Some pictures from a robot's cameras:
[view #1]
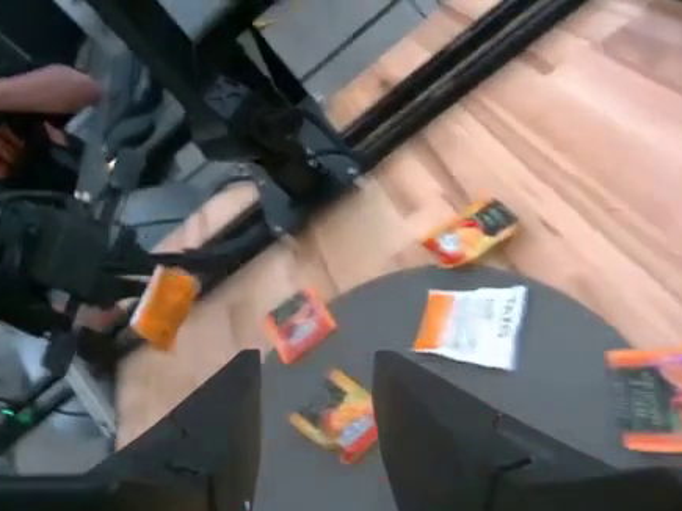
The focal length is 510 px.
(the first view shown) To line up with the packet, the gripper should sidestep right.
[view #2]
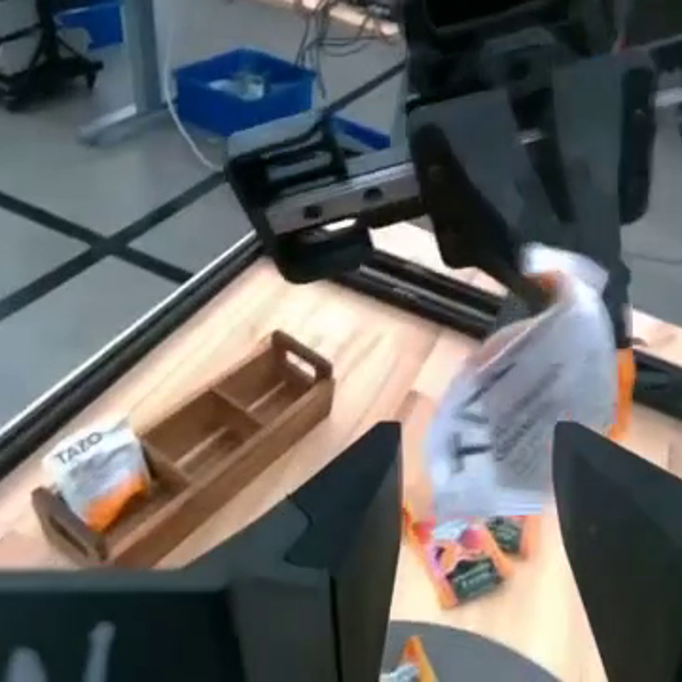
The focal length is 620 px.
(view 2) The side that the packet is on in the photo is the left.
